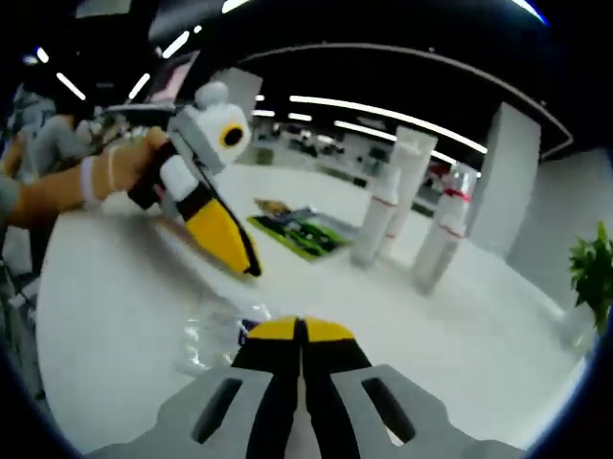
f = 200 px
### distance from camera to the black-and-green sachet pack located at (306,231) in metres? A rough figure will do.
0.28 meters.

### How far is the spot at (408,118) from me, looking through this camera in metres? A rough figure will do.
3.41 meters.

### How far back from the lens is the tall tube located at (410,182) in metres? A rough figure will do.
0.24 meters.

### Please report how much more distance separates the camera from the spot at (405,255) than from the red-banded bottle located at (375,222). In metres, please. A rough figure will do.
0.10 meters.

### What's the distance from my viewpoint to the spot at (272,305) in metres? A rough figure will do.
0.14 meters.

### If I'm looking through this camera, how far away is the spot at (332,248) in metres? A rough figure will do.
0.26 meters.

